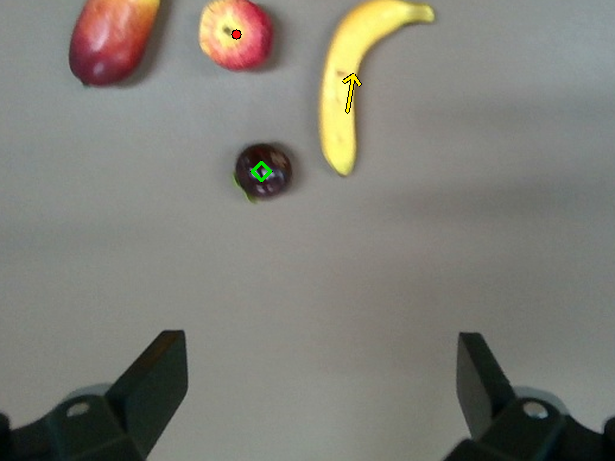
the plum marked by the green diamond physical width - 6 cm
